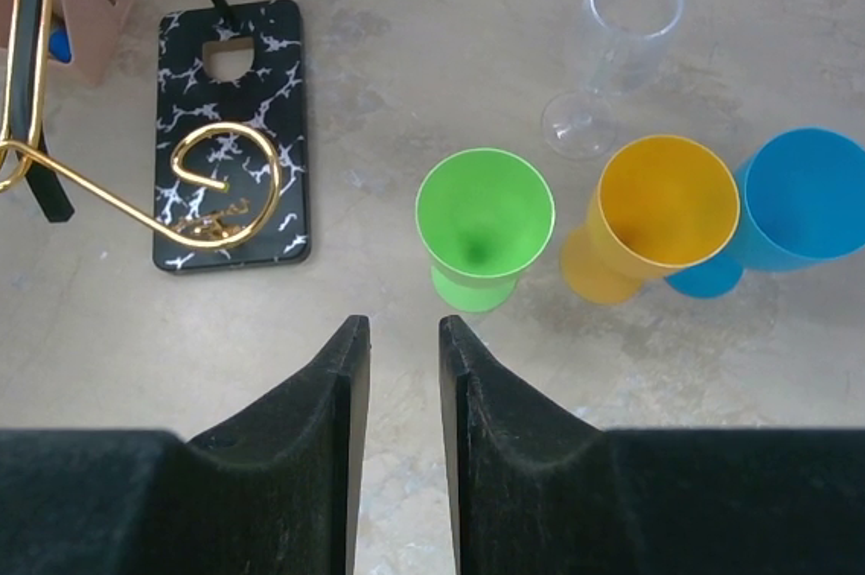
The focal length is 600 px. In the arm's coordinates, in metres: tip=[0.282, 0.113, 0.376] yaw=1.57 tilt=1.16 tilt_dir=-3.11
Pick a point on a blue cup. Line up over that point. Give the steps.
Blue cup: at (812, 186)
Going straight down, the gripper lands at: (439, 396)
Error right in the image ≈ 0.250 m
Error up in the image ≈ 0.127 m
Image right, in the arm's axes = (cos(yaw), sin(yaw)) = (cos(1.57), sin(1.57)) = (0.001, 1.000)
Image up, in the arm's axes = (-sin(yaw), cos(yaw)) = (-1.000, 0.001)
Move = error right × image right + error up × image up = 0.250 × (0.001, 1.000) + 0.127 × (-1.000, 0.001) = (-0.127, 0.250) m
Target = tip + move = (0.282, 0.113) + (-0.127, 0.250) = (0.155, 0.363) m
Distance to move = √((-0.127)² + 0.250²) = 0.280 m
Lined up to begin with (within 0.02 m)? 0.280 ≥ 0.02, so no
